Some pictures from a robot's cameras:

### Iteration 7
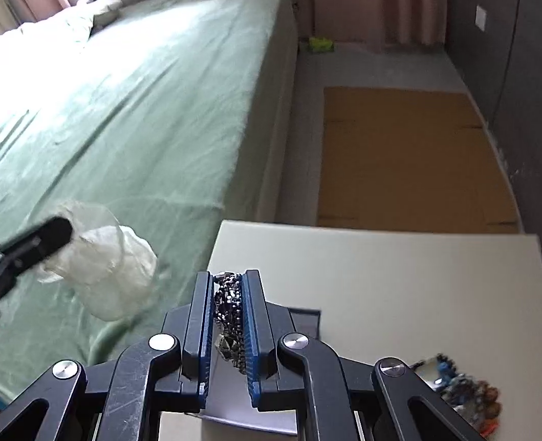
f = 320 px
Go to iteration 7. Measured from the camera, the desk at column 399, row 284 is 13 inches away.

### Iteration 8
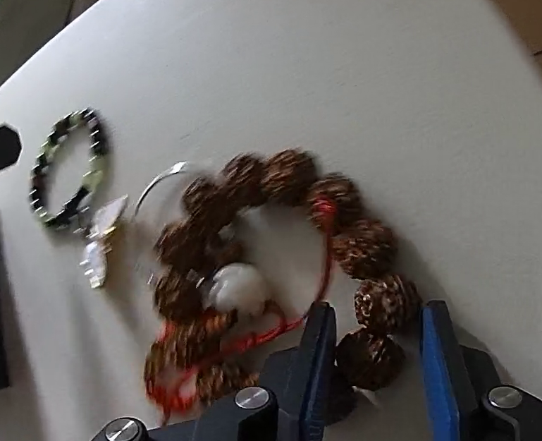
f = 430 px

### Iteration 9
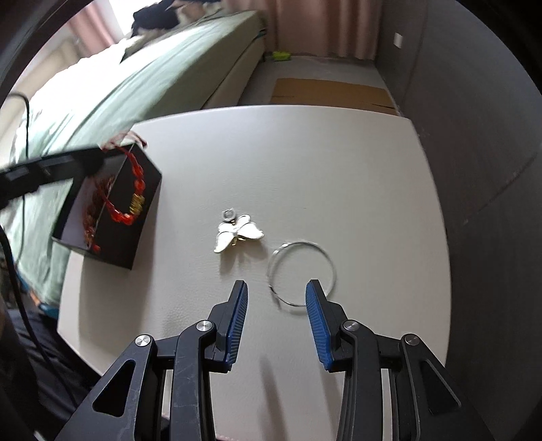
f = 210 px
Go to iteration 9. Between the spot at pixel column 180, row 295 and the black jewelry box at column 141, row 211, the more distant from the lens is the black jewelry box at column 141, row 211.

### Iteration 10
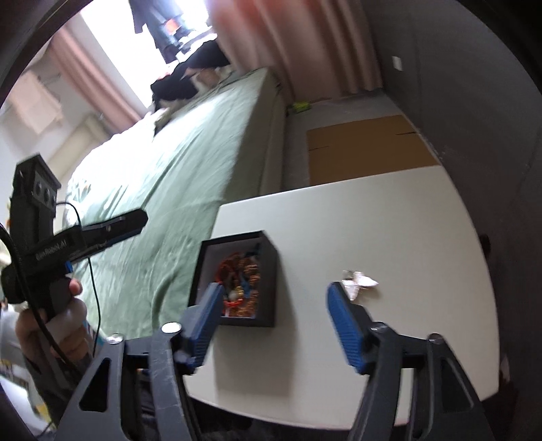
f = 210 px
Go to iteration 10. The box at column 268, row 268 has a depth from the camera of 10 inches.
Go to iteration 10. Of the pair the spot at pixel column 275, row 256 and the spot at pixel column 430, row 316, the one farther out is the spot at pixel column 275, row 256.
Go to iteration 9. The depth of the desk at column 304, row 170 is 7 inches.
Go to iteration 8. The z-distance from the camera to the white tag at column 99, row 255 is 7 inches.
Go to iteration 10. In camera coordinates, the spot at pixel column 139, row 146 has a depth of 44 inches.
